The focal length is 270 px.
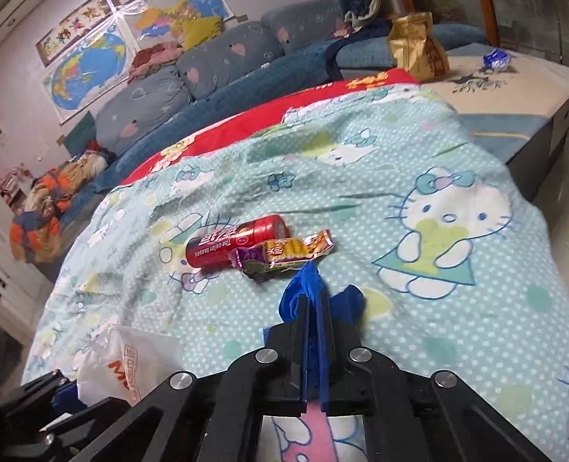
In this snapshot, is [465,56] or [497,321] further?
[465,56]

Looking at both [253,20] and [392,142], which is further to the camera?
[253,20]

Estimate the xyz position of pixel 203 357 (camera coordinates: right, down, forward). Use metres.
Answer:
(-0.063, 0.095, 0.185)

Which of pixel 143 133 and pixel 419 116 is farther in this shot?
pixel 143 133

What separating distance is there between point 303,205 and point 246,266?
77mm

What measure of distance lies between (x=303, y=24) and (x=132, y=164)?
2091 mm

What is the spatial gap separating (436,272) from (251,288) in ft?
0.458

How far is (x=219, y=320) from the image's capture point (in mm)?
204

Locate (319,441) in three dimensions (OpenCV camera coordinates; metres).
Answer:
(0.016, 0.113, 0.113)

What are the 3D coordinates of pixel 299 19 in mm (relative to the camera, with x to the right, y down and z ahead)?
(92, -2153, 2138)

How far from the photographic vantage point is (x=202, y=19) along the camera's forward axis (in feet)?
6.742

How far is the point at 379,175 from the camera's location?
0.725 feet

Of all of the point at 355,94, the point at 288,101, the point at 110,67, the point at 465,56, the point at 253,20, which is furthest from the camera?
the point at 253,20

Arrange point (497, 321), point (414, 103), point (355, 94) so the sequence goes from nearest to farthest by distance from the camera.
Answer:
point (497, 321) < point (414, 103) < point (355, 94)

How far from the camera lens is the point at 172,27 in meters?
1.986

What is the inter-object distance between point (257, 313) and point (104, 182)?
6.864 feet

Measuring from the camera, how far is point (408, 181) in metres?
0.207

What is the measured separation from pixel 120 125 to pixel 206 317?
8.262ft

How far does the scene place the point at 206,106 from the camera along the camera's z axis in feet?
5.865

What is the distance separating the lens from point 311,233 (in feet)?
0.739

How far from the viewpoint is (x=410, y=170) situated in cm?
21.3

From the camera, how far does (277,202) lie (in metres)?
0.262

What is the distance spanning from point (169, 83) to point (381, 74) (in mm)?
2262
